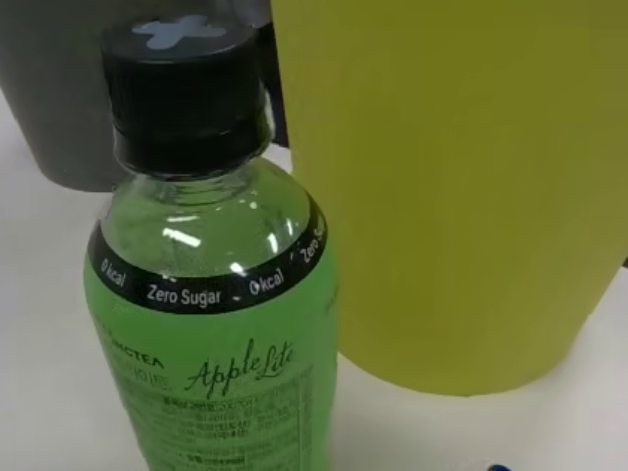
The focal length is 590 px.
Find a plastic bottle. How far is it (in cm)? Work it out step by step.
Pixel: (214, 374)
Opposite edges: (90, 312), (335, 307)
Size in pixels = sqrt((335 - 90)^2 + (312 - 307)^2) = 245 px
True size ≈ 5.7 cm
Depth = focal length * true size / size in pixels = 590 * 5.7 / 245 = 13.7 cm
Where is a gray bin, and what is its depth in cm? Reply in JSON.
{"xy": [55, 2], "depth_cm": 35.2}
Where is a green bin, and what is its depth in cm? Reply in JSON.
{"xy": [460, 108], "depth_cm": 18.7}
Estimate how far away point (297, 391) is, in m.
0.145
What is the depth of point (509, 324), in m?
0.259
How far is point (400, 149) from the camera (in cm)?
20.8
